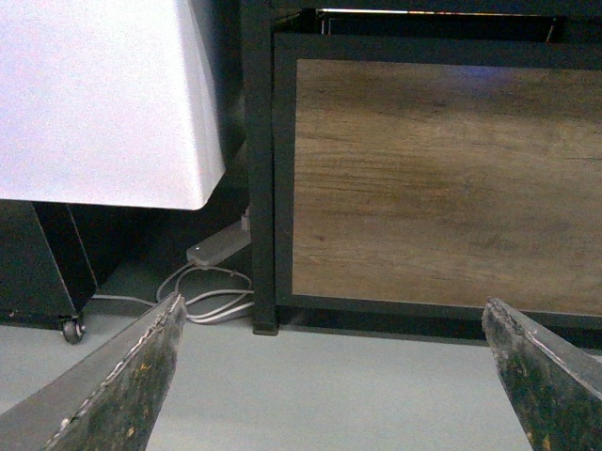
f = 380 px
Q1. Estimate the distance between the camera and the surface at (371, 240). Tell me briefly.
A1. 61.0 cm from the camera.

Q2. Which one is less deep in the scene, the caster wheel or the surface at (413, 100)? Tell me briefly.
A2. The surface at (413, 100) is in front.

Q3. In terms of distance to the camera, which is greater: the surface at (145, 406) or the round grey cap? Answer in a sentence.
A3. This image doesn't seem to have a round grey cap in it.

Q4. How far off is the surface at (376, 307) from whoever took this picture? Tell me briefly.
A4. About 69.5 cm.

